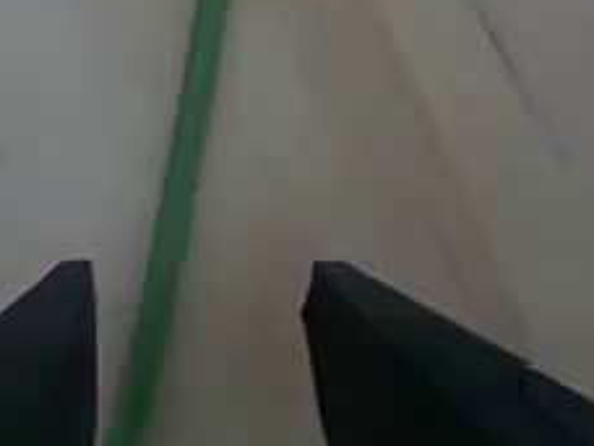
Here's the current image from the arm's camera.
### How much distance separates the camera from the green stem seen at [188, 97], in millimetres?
That's 124 mm.

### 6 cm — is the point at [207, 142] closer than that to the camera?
No

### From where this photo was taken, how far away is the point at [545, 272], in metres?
About 0.13 m from the camera.

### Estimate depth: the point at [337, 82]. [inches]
It's 5 in away.

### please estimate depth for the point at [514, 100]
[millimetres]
129 mm or so.

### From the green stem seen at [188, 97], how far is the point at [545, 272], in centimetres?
About 6 cm, straight-line.

